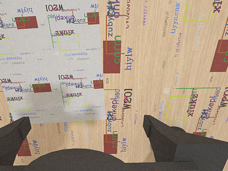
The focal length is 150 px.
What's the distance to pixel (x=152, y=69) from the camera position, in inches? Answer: approx. 13 in
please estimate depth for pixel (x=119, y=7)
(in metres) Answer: approx. 0.27 m
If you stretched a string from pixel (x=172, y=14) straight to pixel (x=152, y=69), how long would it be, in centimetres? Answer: approx. 10 cm
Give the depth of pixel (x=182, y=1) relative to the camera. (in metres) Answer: approx. 0.28 m
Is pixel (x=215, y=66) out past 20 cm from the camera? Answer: yes
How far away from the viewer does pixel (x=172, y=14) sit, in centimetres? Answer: approx. 28 cm
